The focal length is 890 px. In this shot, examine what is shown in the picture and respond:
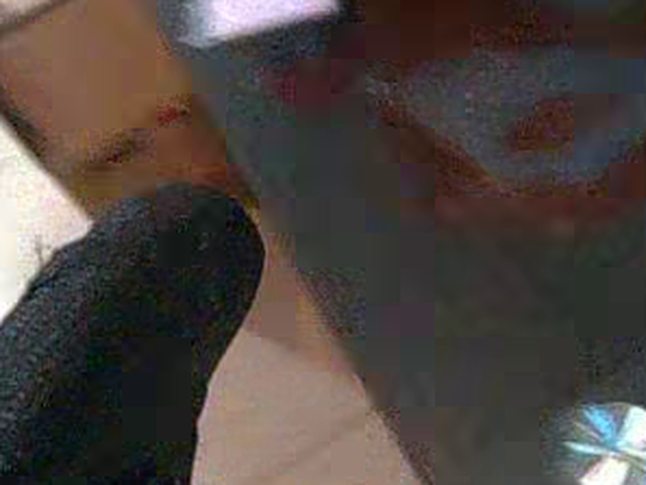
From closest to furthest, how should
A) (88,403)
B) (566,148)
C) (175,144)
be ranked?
(88,403) < (566,148) < (175,144)

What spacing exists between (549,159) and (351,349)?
9.0 centimetres

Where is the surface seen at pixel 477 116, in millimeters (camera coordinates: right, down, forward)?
(55, -44, 307)

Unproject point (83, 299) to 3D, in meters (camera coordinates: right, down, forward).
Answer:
(-0.019, 0.004, 0.075)

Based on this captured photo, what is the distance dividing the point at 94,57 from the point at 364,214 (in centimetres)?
63.1

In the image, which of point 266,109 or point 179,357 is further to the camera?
point 266,109

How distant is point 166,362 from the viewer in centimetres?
8.3

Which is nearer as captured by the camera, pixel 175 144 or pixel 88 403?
pixel 88 403

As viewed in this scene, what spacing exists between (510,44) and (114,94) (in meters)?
0.600

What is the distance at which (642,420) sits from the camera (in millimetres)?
241

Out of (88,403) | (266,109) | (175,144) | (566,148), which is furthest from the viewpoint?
(175,144)

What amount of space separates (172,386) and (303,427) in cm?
81.4

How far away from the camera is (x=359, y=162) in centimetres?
31.2

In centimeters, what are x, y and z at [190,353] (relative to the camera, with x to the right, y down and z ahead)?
(-1.2, 1.0, 8.7)

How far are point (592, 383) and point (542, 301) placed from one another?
3.0cm

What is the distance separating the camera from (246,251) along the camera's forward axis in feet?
0.327

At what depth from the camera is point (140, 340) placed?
0.257 feet

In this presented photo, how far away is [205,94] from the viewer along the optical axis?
1.146 ft

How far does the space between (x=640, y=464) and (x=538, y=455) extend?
2.8 cm

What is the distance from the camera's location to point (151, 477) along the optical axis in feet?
0.266

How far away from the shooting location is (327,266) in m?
0.295

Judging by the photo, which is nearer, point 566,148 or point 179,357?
point 179,357

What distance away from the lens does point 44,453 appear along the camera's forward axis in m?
0.068
